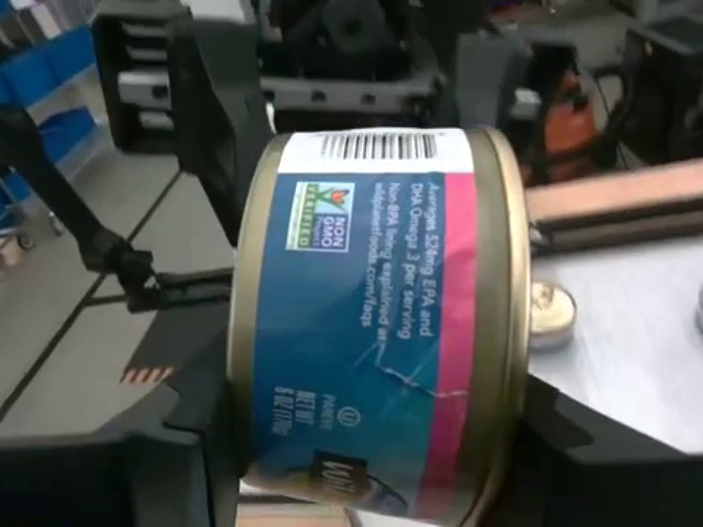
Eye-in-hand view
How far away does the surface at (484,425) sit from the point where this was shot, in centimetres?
7.5 centimetres.
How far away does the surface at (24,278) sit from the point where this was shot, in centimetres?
294.0 centimetres.
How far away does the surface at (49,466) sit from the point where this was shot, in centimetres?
3.3 centimetres.
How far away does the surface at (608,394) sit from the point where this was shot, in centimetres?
53.8 centimetres.
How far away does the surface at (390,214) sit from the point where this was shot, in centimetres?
8.0 centimetres.
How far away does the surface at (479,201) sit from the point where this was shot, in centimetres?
7.9 centimetres.
